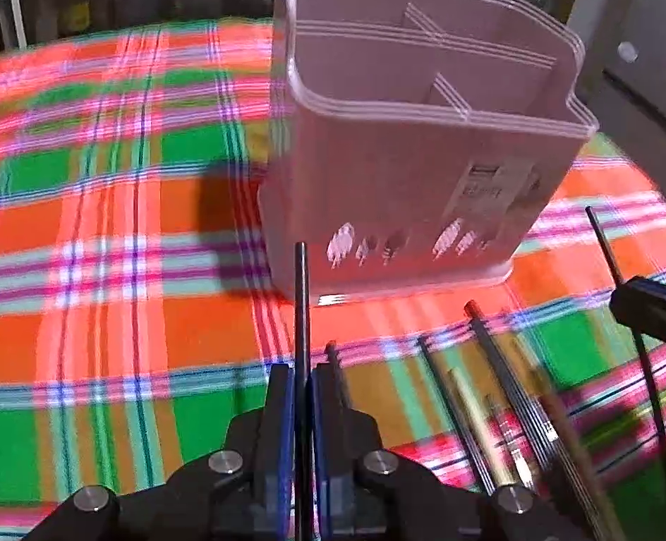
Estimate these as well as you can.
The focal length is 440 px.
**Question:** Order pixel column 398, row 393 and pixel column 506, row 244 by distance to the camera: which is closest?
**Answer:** pixel column 398, row 393

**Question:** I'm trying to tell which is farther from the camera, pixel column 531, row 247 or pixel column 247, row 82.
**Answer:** pixel column 247, row 82

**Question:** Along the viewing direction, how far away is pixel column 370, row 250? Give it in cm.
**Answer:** roughly 20.6 centimeters

